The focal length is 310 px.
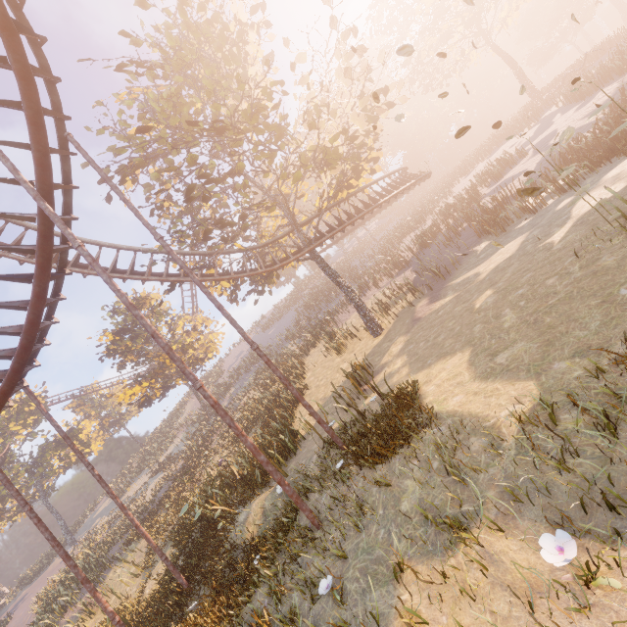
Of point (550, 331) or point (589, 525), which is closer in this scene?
point (589, 525)

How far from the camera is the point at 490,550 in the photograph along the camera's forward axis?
371cm

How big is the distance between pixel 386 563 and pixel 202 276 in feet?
54.0

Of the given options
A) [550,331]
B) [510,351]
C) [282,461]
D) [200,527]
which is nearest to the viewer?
[550,331]

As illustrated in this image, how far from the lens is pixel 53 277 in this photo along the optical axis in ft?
31.1

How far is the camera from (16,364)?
31.5 ft

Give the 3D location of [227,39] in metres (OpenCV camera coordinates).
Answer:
(-4.34, -13.86, 15.87)

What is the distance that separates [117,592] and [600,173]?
32591 millimetres

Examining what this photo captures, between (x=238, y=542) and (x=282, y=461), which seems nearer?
(x=238, y=542)

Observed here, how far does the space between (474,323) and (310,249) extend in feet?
36.4

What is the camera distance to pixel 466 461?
4957mm

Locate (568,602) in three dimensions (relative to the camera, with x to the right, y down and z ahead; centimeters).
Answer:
(240, 271, 295)

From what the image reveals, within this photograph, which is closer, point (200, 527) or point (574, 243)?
point (574, 243)

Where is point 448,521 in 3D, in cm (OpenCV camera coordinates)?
(173, 268, 403)

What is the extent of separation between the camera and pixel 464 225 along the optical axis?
21.7 metres

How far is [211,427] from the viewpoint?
3331 centimetres

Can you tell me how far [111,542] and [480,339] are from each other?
105 feet

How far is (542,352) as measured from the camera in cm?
582

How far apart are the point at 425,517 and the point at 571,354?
3.60 meters

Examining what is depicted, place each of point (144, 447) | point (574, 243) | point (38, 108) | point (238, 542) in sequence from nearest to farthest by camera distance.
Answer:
point (38, 108) → point (574, 243) → point (238, 542) → point (144, 447)

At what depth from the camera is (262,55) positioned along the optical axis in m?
19.2

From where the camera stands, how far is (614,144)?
42.1 ft

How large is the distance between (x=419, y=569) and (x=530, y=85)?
46780 millimetres
